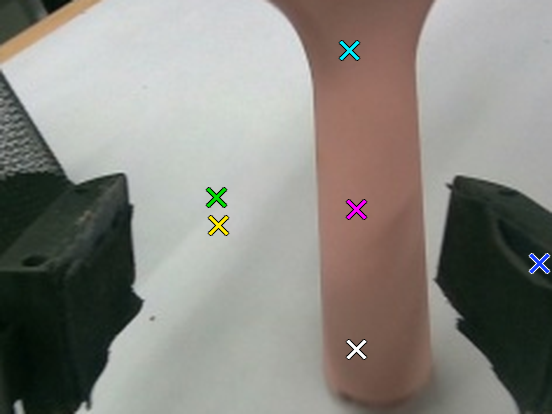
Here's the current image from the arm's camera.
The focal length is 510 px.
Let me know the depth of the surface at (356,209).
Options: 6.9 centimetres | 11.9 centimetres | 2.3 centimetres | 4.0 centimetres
11.9 centimetres
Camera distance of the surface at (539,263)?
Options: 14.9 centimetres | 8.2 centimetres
8.2 centimetres
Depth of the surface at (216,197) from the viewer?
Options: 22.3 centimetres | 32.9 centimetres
22.3 centimetres
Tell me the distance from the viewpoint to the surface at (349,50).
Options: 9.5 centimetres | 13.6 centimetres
9.5 centimetres
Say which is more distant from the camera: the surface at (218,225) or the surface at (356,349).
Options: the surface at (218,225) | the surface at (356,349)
the surface at (218,225)
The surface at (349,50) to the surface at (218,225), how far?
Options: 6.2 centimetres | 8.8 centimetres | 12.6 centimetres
12.6 centimetres
